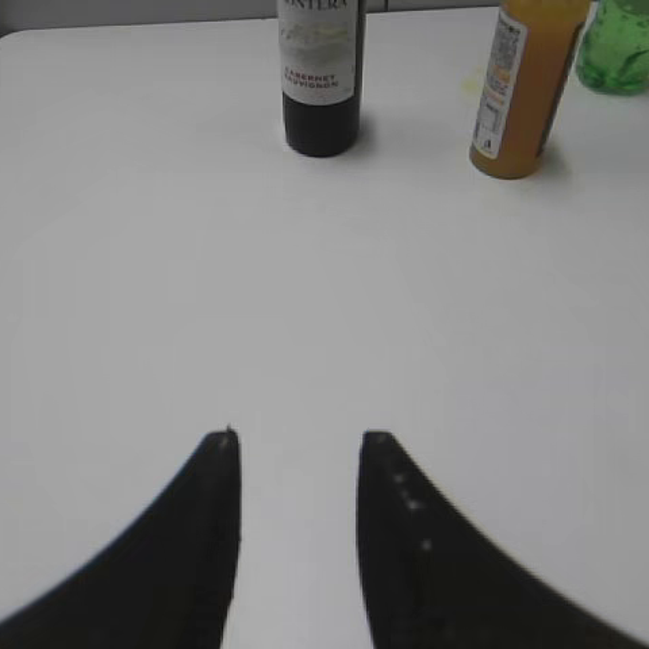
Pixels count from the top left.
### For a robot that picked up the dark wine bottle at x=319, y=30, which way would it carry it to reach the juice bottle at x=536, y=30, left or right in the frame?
Right.

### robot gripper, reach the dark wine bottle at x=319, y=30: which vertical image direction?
Up.

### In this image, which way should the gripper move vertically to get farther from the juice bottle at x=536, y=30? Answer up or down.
Down.

